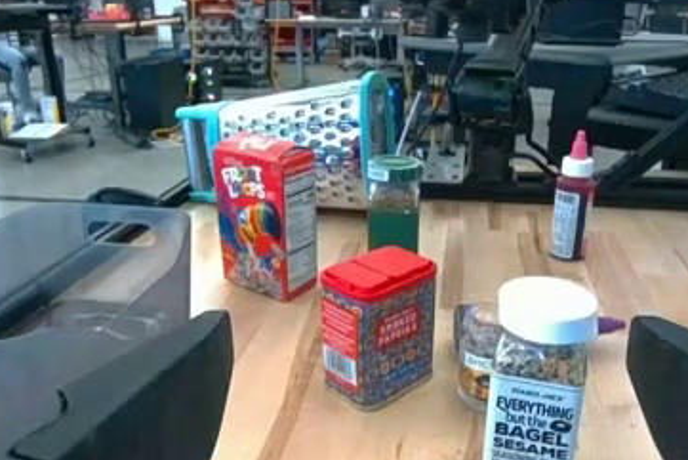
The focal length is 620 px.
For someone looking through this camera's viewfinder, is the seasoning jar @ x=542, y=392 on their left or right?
right

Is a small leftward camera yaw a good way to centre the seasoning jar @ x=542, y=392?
no

